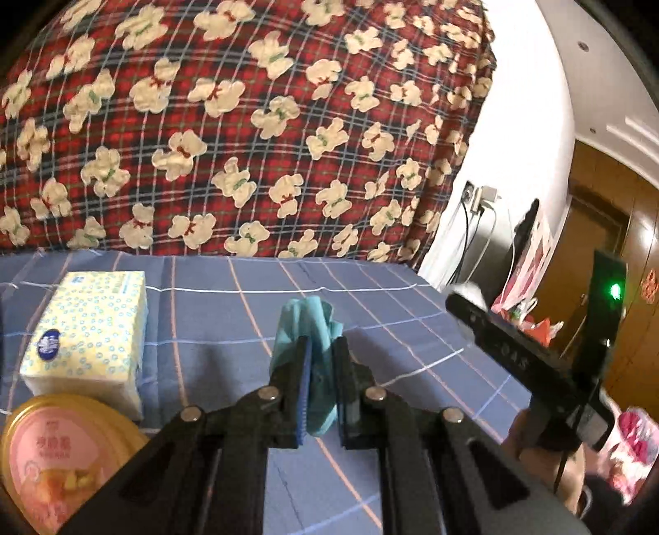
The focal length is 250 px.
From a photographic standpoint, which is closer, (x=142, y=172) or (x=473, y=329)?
(x=473, y=329)

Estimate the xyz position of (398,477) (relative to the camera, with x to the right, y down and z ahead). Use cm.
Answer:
(1.7, 4.5, 4.3)

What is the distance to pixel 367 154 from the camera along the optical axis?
425 mm

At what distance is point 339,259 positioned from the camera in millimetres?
529

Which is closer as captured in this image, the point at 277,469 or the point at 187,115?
the point at 277,469

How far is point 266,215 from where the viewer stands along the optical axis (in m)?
0.405

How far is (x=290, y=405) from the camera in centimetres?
7.4

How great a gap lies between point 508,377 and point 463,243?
58.6cm

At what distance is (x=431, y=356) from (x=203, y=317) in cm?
29.4

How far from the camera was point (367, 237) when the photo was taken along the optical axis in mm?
542

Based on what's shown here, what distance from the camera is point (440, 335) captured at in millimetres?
373

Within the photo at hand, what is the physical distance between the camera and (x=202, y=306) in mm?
266

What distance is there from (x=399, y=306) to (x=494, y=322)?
0.982ft

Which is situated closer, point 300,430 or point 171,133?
point 300,430

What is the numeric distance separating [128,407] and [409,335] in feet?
1.132

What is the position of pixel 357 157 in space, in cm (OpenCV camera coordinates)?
(6.5, -23.0, 42.1)

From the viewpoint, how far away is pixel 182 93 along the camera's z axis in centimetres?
21.7

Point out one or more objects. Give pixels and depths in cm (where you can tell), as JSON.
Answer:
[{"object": "crumpled teal cloth", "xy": [307, 319], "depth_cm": 12.6}, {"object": "blue checked bedsheet", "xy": [214, 313], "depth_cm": 26.4}, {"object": "pink lid", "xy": [53, 453]}, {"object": "soft tissue pack", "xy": [88, 333]}]
